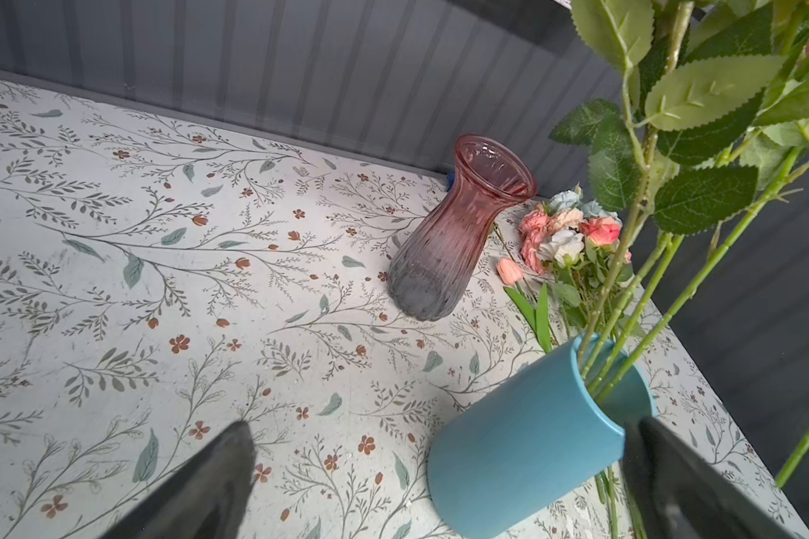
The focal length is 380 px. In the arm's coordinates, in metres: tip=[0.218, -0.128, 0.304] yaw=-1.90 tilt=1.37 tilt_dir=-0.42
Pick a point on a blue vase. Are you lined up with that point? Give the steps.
Blue vase: at (534, 438)
Going straight down, the gripper lands: below the image
Error right in the image ≈ 0.138 m
Error up in the image ≈ 0.078 m
Image right, in the arm's axes = (cos(yaw), sin(yaw)) = (cos(-1.90), sin(-1.90)) = (-0.323, -0.946)
Image up, in the arm's axes = (-sin(yaw), cos(yaw)) = (0.946, -0.323)
Move = error right * image right + error up * image up = 0.138 * (-0.323, -0.946) + 0.078 * (0.946, -0.323) = (0.029, -0.156) m
New position = tip + move = (0.218, -0.128) + (0.029, -0.156) = (0.247, -0.284) m
Length of the move = sqrt(0.029^2 + (-0.156)^2) = 0.159 m
Lined up (within 0.02 m)? 0.159 >= 0.02, so no
